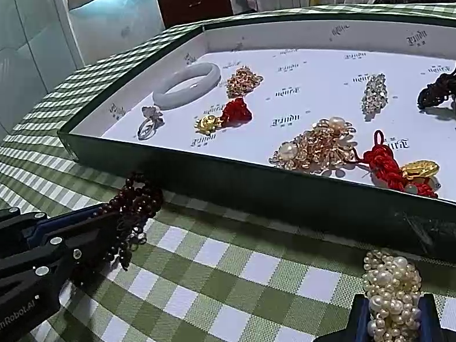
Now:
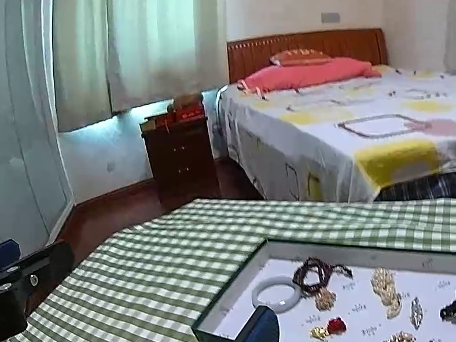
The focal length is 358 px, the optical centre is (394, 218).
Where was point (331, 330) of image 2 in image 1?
[226, 120]
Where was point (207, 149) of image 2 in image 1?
[226, 2]
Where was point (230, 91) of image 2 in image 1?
out of view
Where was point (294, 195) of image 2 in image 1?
hidden
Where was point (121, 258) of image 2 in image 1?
[67, 91]
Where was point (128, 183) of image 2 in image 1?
hidden
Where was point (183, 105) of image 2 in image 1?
out of view
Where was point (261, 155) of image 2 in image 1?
out of view
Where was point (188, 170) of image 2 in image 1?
hidden
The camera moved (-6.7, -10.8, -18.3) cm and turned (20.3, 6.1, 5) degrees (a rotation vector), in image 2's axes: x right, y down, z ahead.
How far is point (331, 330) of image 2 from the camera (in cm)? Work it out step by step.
In image 1: (226, 120)
Lens distortion: too large to triangulate
Depth by eye ~ 39.6 cm
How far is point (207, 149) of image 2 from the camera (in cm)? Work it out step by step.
In image 1: (226, 2)
Lens distortion: too large to triangulate
Depth by eye ~ 207.7 cm
